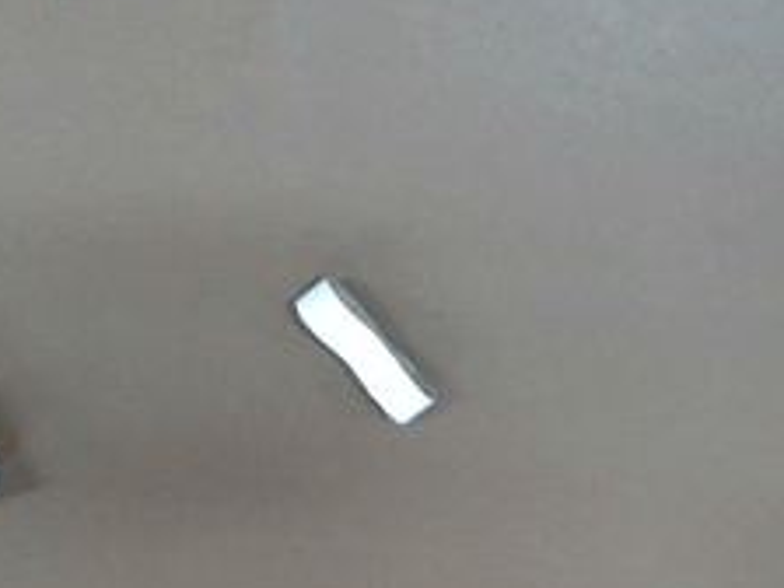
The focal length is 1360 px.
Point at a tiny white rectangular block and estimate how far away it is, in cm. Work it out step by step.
Location: (327, 306)
Opposite edges: (308, 289), (419, 410)
Size in the image = sqrt((419 - 308)^2 + (410 - 289)^2) = 164 px
Real size ≈ 7.2 cm
Depth = focal length * real size / size in the image = 1360 * 7.2 / 164 = 59.7 cm
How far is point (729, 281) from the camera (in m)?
0.592
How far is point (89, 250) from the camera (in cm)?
59.7
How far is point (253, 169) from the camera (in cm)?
58.7
